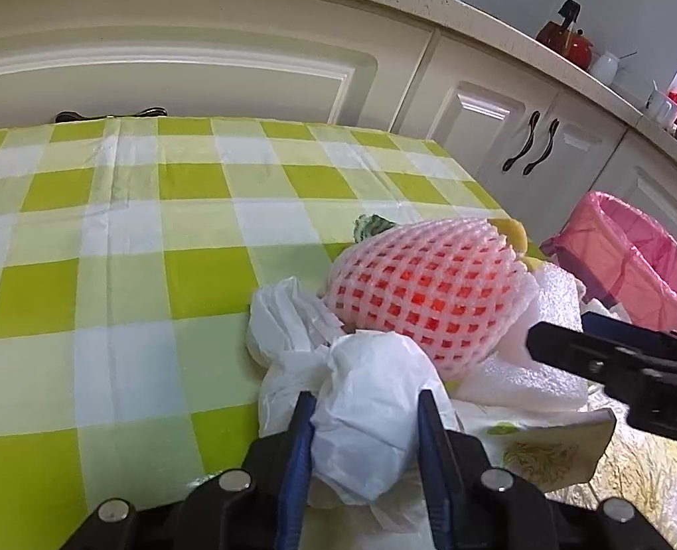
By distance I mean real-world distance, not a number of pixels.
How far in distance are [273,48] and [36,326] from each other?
14.45 inches

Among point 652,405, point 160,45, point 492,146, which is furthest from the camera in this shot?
point 492,146

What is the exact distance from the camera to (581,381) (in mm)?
176

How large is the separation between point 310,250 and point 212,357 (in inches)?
4.49

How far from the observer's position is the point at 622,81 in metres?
0.864

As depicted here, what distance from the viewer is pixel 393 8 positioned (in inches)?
15.90

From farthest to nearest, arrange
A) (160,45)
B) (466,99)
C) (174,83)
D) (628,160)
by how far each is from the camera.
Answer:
(628,160) → (466,99) → (174,83) → (160,45)

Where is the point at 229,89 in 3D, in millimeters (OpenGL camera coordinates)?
(-124, 209, -418)

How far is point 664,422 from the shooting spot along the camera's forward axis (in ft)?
0.329

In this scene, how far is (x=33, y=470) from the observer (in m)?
0.128

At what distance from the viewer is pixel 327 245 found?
0.299 metres

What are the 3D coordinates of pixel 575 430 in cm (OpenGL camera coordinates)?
(11.5, -7.4, -16.5)

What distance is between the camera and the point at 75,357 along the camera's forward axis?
0.175m

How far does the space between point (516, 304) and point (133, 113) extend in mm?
423

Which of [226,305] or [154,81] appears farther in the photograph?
[154,81]

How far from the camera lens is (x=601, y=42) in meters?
0.900

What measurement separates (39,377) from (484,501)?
201mm

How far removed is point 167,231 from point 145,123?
180mm

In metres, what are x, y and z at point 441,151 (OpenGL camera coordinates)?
(0.136, 0.169, -0.527)

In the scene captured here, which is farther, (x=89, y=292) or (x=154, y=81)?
(x=154, y=81)

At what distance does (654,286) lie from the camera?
11.64 inches

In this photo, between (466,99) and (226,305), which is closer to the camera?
(226,305)

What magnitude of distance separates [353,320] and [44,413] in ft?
0.522
